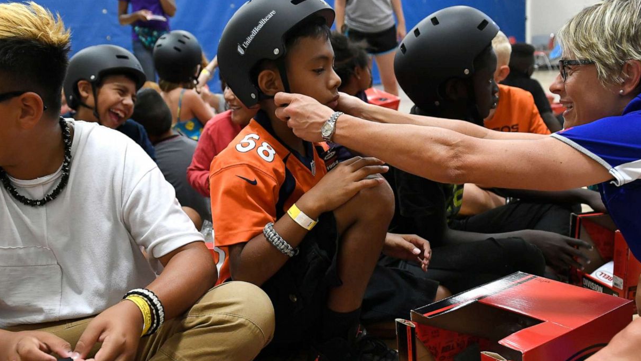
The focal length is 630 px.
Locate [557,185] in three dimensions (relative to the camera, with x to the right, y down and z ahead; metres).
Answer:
(0.53, 0.01, 1.44)

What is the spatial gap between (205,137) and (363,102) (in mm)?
1070

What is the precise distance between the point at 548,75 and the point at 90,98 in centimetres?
1017

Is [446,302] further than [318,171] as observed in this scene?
No

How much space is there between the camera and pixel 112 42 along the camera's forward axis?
7851 millimetres

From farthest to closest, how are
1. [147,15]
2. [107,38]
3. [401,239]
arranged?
[107,38] > [147,15] > [401,239]

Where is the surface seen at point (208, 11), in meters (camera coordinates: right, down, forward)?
(-1.58, -2.36, 8.71)

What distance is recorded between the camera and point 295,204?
1791 millimetres

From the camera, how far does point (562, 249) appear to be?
2341 millimetres

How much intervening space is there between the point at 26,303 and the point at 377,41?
499 centimetres

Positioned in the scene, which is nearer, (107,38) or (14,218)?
(14,218)

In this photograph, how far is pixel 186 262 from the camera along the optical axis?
1.53 m

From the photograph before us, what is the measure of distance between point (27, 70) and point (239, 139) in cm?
66

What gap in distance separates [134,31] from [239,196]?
208 inches

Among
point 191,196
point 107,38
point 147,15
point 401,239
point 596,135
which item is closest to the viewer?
point 596,135

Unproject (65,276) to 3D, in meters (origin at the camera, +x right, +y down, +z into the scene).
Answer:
(-0.66, 0.25, 1.60)

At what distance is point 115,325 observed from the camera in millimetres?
1324

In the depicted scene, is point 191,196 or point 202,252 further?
point 191,196

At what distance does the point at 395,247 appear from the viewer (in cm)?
210

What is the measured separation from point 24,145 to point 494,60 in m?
1.71

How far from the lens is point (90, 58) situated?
3087 mm

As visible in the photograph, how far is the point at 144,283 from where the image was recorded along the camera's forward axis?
67.5 inches

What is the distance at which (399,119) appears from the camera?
2.03m
